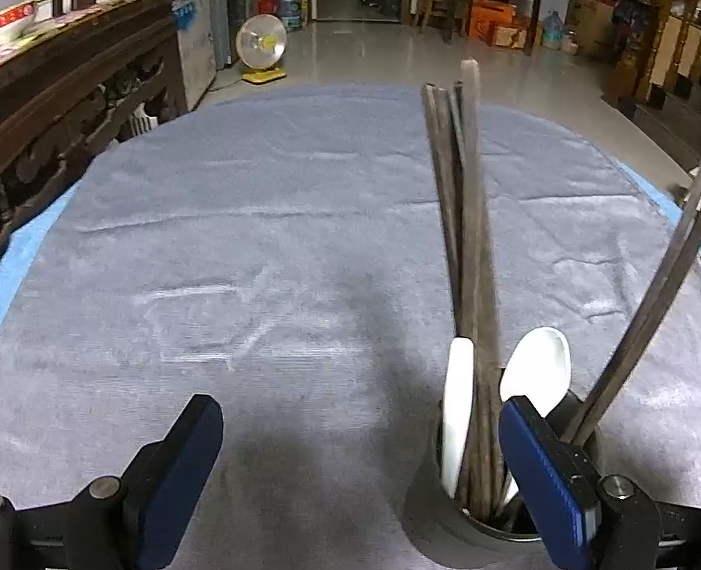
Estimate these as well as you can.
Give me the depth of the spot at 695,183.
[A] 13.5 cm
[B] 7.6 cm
[A] 13.5 cm
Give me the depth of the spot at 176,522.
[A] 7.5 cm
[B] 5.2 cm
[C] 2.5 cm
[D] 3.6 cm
[A] 7.5 cm
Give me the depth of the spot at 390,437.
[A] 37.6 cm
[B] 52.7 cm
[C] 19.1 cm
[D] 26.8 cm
[D] 26.8 cm
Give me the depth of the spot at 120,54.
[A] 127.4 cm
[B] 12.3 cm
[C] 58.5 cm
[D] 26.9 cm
[C] 58.5 cm
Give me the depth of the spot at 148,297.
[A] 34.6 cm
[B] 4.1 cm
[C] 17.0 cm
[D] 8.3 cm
[A] 34.6 cm
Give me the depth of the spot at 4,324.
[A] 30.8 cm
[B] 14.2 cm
[A] 30.8 cm
